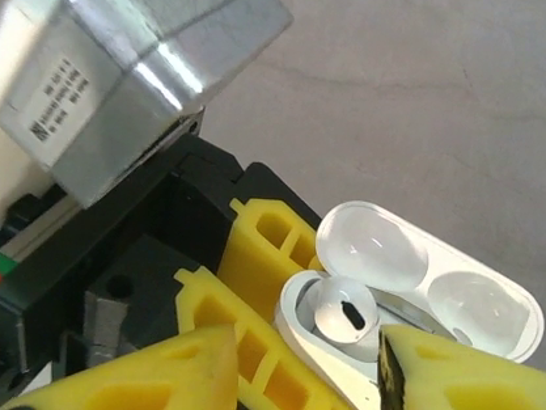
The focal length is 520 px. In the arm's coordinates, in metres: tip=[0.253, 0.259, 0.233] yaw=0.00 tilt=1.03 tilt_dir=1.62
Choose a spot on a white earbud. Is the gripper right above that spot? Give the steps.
White earbud: pixel (341, 307)
Going straight down, the gripper lands at: (319, 382)
Gap right in the image ≈ 0.006 m
Gap up in the image ≈ 0.017 m
Image right, in the arm's axes = (cos(yaw), sin(yaw)) = (cos(0.00), sin(0.00)) = (1.000, 0.000)
Image up, in the arm's axes = (-sin(yaw), cos(yaw)) = (0.000, 1.000)
Move = gap right × image right + gap up × image up = 0.006 × (1.000, 0.000) + 0.017 × (0.000, 1.000) = (0.006, 0.017) m
Goal = tip + move = (0.253, 0.259) + (0.006, 0.017) = (0.259, 0.276) m
Distance to move = √(0.006² + 0.017²) = 0.018 m
Lined up (within 0.02 m)? 0.018 < 0.02, so yes
